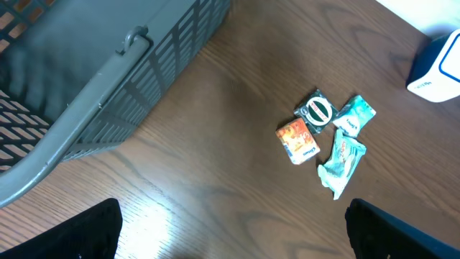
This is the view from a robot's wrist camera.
### Please state the horizontal and vertical adjustment that aligns the gripper's axis with the basket near (80, 63). [metres] Answer in JSON. Positive means right and down.
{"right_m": -0.255, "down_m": -0.001}

### whats the distance gripper tips -> the package near (295, 135)
[metres] Answer in JSON.
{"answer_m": 0.356}

### Give the along-axis distance from the fingertip plane to the basket near (80, 63). [metres] Answer in JSON.
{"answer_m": 0.328}

